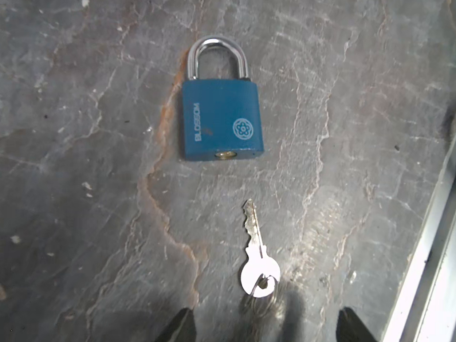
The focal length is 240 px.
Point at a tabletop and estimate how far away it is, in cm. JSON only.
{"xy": [23, 162], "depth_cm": 10.6}
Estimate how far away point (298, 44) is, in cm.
15.1
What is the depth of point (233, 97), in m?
0.119
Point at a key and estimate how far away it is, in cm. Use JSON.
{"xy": [257, 254], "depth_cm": 12.0}
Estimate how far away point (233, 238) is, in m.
0.120
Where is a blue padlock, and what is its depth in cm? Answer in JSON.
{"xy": [223, 121], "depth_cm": 11.5}
